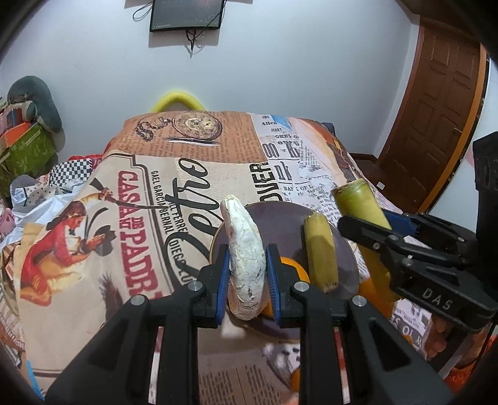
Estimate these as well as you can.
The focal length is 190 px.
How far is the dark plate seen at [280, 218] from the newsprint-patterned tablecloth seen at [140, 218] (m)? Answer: around 0.202 meters
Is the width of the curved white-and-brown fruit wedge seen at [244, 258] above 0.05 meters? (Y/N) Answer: N
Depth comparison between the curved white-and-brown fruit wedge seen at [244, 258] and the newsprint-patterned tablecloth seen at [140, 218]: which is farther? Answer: the newsprint-patterned tablecloth
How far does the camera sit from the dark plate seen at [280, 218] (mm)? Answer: around 266 millimeters
